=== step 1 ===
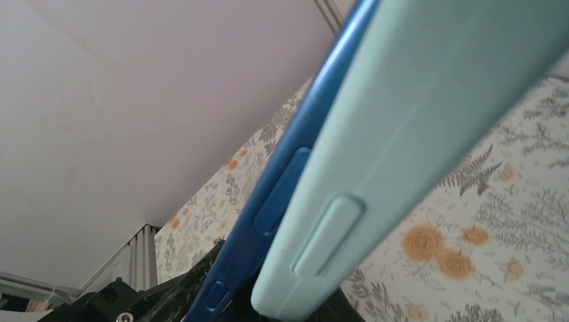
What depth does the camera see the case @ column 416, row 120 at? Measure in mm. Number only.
37
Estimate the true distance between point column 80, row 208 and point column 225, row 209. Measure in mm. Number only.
379
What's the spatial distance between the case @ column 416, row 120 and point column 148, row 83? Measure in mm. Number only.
685
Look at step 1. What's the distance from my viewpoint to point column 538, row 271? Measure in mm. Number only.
266
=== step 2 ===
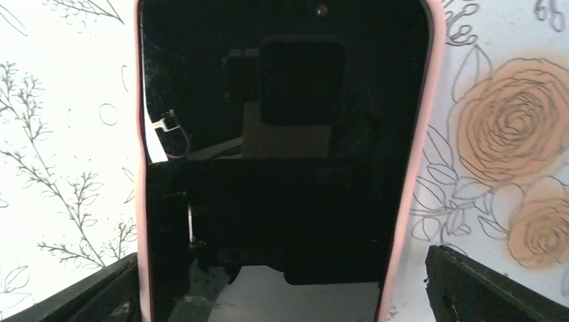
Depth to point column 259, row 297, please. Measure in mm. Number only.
99
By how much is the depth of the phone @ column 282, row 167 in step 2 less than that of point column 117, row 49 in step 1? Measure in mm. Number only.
484
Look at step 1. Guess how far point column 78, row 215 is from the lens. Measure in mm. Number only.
700
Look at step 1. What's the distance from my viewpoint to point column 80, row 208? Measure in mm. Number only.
694
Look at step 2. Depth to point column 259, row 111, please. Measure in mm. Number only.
82
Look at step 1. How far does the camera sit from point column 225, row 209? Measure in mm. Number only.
614
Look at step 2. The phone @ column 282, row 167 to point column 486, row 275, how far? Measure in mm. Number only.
59
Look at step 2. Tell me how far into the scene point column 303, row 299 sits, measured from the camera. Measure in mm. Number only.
100
